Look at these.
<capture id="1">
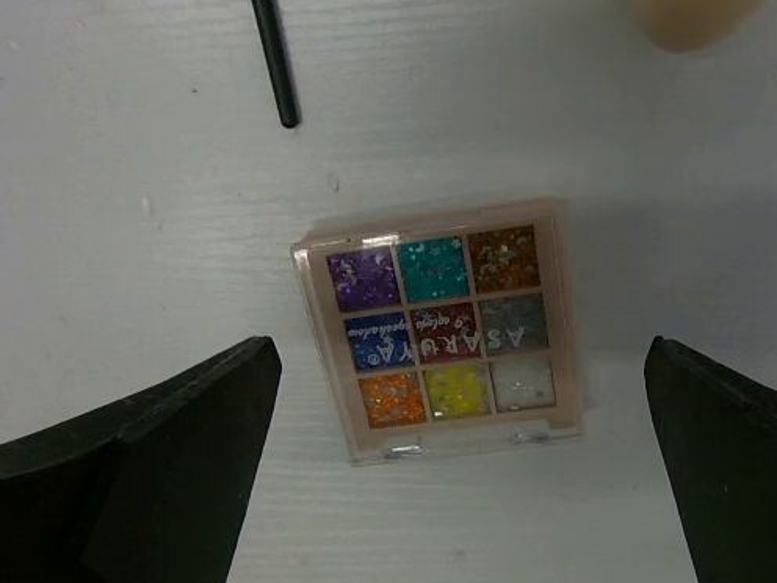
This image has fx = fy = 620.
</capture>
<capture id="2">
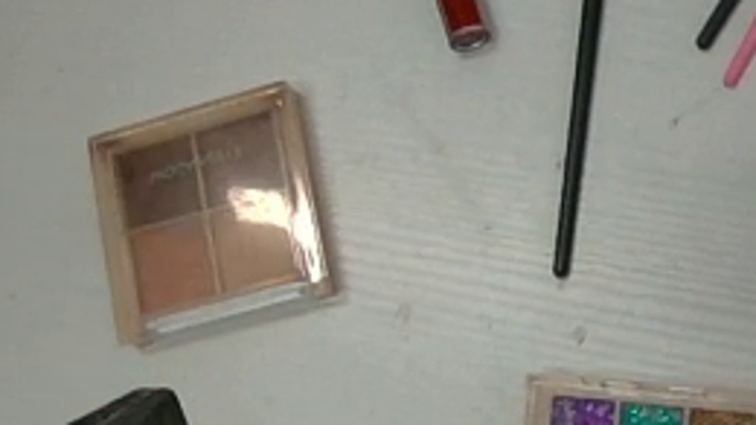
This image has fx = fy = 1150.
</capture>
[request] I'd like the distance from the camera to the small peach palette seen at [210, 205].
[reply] Approximately 348 millimeters
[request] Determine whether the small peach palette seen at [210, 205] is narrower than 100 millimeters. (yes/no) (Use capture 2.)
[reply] Yes
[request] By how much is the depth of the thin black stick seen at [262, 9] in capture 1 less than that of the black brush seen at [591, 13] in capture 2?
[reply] 192 millimeters
